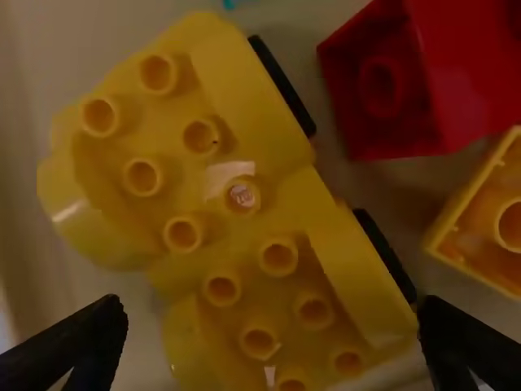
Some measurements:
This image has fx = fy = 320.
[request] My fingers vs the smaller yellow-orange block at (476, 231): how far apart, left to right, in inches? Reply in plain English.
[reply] My estimate is 2.0 in to the right.
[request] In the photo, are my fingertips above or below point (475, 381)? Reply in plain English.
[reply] In the photo, the fingertips are above point (475, 381).
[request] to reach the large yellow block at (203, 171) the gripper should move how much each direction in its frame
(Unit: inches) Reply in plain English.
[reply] It's 0.6 in to the left, 1.9 in up and 0.2 in back.
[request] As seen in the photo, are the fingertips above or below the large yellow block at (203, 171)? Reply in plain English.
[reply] The fingertips appear below the large yellow block at (203, 171) in the photo.
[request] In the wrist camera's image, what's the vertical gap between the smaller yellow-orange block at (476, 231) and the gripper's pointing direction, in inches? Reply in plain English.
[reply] Target offset 1.2 in up.
